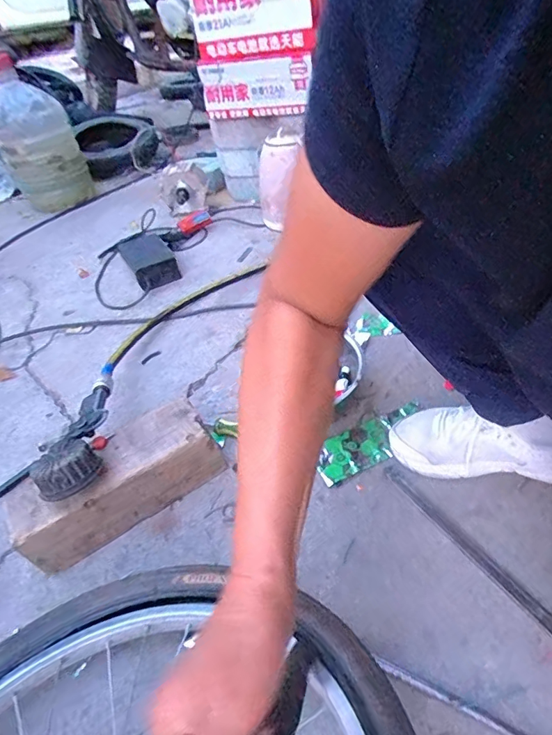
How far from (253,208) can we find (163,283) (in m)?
0.404

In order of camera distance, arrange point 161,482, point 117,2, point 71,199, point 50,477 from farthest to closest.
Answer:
point 117,2 → point 71,199 → point 161,482 → point 50,477

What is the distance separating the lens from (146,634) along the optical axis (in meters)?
0.482

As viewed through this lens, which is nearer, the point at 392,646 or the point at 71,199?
the point at 392,646

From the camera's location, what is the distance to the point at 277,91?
1.175 meters

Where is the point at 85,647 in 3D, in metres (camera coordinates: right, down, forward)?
(-0.192, 0.285, 0.472)

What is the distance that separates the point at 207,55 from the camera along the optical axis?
121.5cm

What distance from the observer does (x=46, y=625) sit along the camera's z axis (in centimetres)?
47.4

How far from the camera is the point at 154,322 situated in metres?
0.933

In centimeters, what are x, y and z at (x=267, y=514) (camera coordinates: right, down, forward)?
(-0.5, 9.6, 29.4)

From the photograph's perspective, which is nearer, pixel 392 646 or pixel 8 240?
pixel 392 646

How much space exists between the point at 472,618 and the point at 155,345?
692 mm

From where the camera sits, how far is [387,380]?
738 mm

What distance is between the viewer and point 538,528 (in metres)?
0.514

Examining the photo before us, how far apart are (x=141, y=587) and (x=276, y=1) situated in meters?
1.241

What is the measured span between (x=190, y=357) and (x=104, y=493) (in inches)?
13.96

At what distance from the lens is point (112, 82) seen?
8.020 ft

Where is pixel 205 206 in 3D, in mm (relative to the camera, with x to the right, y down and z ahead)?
(-203, -474, 1385)

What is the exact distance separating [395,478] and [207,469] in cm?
25.6

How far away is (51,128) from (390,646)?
5.327 feet

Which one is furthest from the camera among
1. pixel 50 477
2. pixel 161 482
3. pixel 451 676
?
pixel 161 482

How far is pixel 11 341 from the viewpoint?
0.952 m
